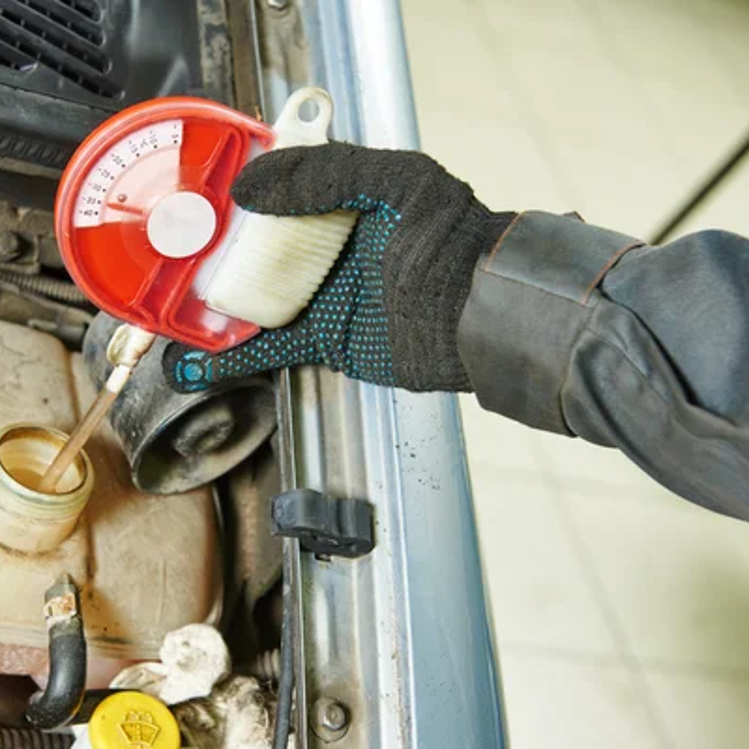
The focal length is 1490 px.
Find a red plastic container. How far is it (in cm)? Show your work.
Location: (158, 214)
Edges: (145, 328), (173, 98)
Size in the image = sqrt((173 - 145)^2 + (328 - 98)^2) = 232 px
True size ≈ 12.2 cm
Distance from the camera = focal length * true size / size in the image = 1490 * 12.2 / 232 = 78.4 cm
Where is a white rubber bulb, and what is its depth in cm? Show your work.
Location: (285, 240)
Edges: (257, 324), (324, 92)
Size in the image = sqrt((324 - 257)^2 + (324 - 92)^2) = 241 px
True size ≈ 13.1 cm
Distance from the camera = focal length * true size / size in the image = 1490 * 13.1 / 241 = 81.0 cm
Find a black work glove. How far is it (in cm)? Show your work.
Location: (373, 270)
Edges: (178, 390), (467, 184)
Size in the image = sqrt((467 - 178)^2 + (390 - 184)^2) = 355 px
True size ≈ 18.8 cm
Distance from the camera = focal length * true size / size in the image = 1490 * 18.8 / 355 = 78.9 cm
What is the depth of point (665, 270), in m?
0.721
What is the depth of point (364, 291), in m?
0.840
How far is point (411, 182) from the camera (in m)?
0.774
